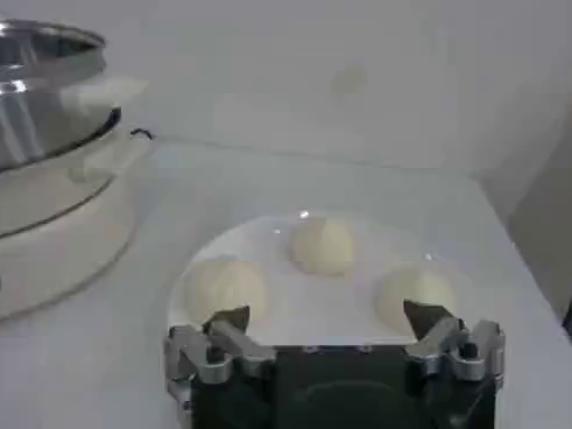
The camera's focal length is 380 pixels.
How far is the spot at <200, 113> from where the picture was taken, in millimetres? 713 mm or so.
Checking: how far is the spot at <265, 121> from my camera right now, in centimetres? 70.1 cm from the camera.
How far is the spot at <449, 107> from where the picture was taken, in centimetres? Roughly 63.5 cm from the viewpoint.
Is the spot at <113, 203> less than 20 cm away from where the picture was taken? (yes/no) No
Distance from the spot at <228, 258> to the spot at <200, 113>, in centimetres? I get 38.1 cm.
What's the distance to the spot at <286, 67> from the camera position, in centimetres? Somewhere near 64.5 cm.
